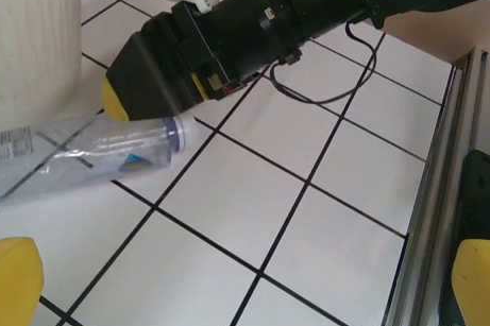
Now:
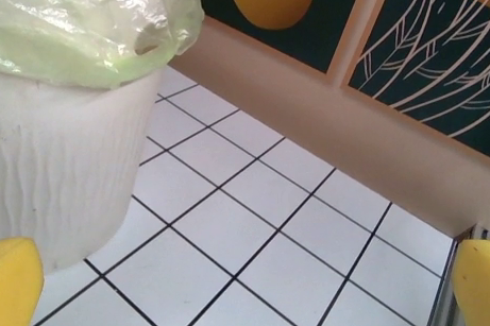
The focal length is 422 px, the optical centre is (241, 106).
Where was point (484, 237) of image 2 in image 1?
[483, 59]
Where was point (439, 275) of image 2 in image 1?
[439, 103]
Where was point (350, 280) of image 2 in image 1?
[345, 119]
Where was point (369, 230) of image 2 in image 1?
[362, 65]
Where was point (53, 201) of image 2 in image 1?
out of view
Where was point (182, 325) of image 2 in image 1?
[162, 187]
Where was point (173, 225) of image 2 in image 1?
hidden
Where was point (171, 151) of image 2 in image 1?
[125, 0]
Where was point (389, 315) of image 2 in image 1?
[389, 149]
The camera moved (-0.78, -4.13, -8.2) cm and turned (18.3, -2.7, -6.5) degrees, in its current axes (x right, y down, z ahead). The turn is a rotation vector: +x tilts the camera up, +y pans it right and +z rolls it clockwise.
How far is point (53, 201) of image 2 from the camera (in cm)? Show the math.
Match in image 1: out of view, so can't triangulate
Depth: about 35.6 cm
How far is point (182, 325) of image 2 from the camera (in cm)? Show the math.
Match in image 1: (162, 187)
Lens distortion: small
With the camera's turn undone = (162, 187) rotated by (-18.3, 2.7, 6.5) degrees = (157, 330)
Shift in x = 157 - 182 = -25 px
Pixels from centre = 157 - 241 = -84 px
Depth = (focal length * move right - pixels from centre * move ahead) / shift = (422 * (-0.78) - (-84) * (-8.2)) / (-25) = (-329.16 - 688.8) / (-25) = -1017.96 / (-25) = 40.7 cm
